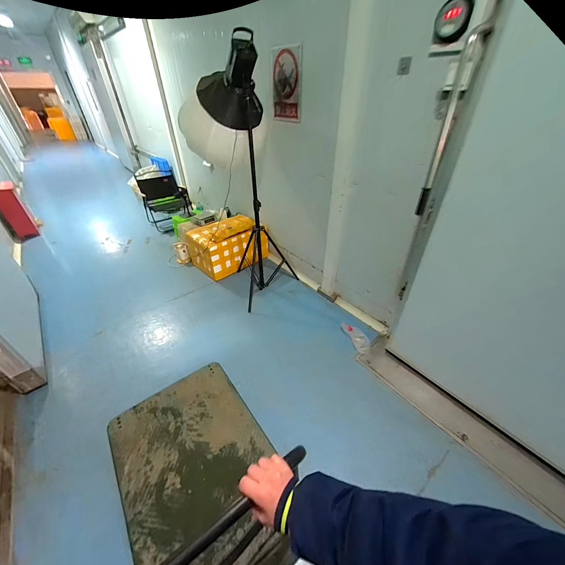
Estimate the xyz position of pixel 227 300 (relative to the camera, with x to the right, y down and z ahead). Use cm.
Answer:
(-45.4, 14.5, 212.4)

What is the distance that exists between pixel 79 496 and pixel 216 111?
6.700 feet

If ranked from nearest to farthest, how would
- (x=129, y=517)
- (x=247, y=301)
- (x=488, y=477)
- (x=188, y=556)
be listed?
1. (x=188, y=556)
2. (x=129, y=517)
3. (x=488, y=477)
4. (x=247, y=301)

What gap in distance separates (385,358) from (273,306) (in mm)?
884

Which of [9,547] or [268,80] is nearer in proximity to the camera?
[9,547]

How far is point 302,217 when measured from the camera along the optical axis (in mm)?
1972

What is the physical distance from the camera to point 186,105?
1496 mm

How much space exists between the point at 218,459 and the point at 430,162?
4.767ft

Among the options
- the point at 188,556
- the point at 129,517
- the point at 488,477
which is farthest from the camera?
the point at 488,477

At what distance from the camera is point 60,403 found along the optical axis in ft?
4.813

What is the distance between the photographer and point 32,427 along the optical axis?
1.374m

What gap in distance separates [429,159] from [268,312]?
144.0cm

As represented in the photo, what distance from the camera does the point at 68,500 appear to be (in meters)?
1.144

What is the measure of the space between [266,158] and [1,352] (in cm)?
196.5

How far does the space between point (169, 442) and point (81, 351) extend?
1080 millimetres

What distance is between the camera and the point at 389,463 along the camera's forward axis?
4.219 feet

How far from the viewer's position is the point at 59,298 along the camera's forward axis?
7.091 ft

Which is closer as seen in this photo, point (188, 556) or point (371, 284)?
point (188, 556)

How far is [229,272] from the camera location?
234.2cm

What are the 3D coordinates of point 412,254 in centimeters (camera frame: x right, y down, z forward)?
(63.8, -13.7, 126.5)

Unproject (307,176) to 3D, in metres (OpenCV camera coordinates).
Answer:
(0.167, -0.709, 1.729)

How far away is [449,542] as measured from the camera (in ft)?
0.930

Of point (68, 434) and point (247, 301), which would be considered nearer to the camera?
point (68, 434)
